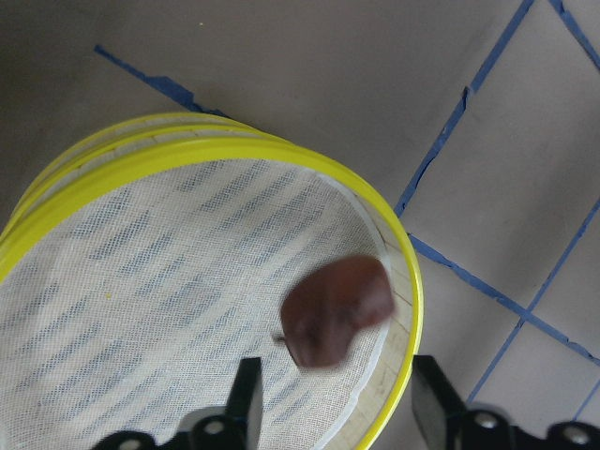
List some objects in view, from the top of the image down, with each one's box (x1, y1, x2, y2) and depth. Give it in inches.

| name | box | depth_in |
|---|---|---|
| round yellow-rimmed basket | [0, 113, 423, 449] | 8.4 |
| white mesh cloth | [0, 159, 386, 450] | 8.9 |

